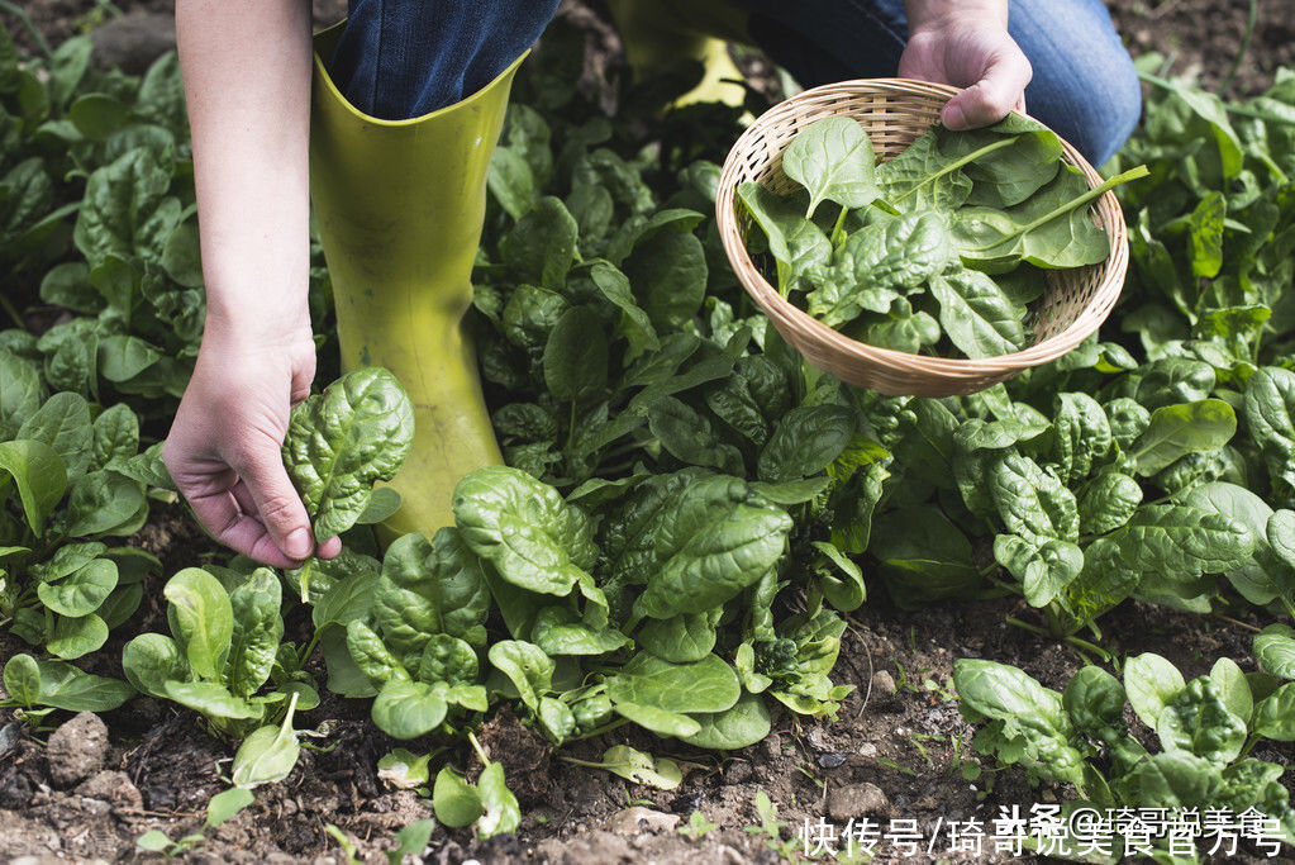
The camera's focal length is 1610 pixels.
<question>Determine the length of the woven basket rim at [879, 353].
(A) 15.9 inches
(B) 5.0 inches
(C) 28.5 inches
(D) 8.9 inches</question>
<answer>D</answer>
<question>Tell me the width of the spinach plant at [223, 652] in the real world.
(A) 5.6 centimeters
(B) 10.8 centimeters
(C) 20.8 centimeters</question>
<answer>B</answer>
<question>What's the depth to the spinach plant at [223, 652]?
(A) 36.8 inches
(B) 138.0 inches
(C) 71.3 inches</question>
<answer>A</answer>
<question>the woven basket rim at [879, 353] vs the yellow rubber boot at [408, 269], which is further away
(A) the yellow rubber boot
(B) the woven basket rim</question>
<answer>A</answer>
